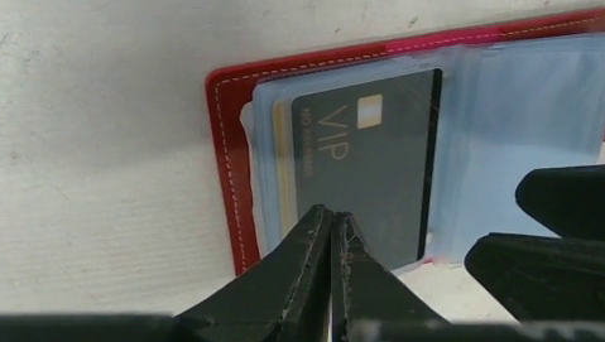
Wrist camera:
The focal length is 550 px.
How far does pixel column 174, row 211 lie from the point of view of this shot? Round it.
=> About 19 cm.
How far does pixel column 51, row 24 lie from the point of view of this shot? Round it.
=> About 14 cm.
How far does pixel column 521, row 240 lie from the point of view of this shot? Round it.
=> About 14 cm.
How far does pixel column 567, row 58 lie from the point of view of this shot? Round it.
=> About 19 cm.
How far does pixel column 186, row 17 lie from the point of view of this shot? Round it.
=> About 15 cm.
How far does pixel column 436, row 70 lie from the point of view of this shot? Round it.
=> About 18 cm.
